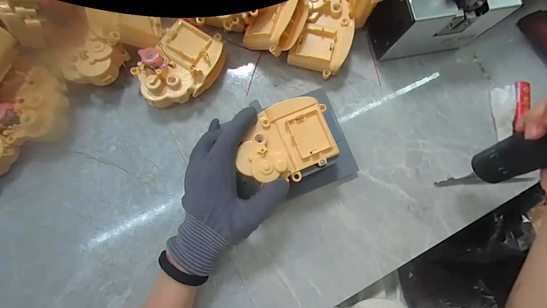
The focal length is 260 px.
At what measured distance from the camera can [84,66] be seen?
0.865 ft

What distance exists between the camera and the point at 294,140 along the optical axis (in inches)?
9.68

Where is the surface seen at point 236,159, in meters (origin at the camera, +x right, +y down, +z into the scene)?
(-0.034, 0.005, 0.236)

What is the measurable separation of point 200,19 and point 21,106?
0.20 meters

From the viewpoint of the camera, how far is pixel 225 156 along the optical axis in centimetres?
22.8

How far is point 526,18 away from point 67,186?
630 mm

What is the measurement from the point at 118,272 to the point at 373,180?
30.1cm

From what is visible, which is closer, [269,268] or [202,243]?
[202,243]

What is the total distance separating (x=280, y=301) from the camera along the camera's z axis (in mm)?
281

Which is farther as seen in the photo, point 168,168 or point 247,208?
point 168,168

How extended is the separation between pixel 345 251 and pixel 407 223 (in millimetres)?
83

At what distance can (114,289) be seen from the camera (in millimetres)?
266

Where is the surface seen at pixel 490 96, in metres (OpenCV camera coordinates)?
(0.285, -0.076, 0.336)

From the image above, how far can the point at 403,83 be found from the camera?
33.0 cm

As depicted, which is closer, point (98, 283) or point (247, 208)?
point (247, 208)

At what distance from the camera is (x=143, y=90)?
0.27 meters

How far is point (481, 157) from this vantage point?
256 mm

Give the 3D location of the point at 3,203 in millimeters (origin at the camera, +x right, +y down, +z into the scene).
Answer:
(-290, 53, 275)

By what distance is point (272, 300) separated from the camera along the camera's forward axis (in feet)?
0.92

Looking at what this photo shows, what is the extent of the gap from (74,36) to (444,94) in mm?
439

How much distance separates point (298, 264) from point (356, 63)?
0.26 metres
